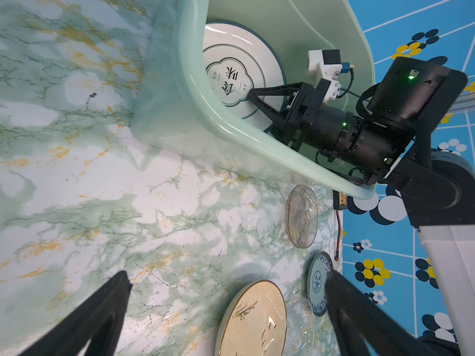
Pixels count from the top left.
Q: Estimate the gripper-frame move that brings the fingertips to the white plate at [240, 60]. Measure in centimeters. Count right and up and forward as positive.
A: [+2.6, +8.5, +28.4]
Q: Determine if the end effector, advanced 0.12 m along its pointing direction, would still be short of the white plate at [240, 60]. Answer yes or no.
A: yes
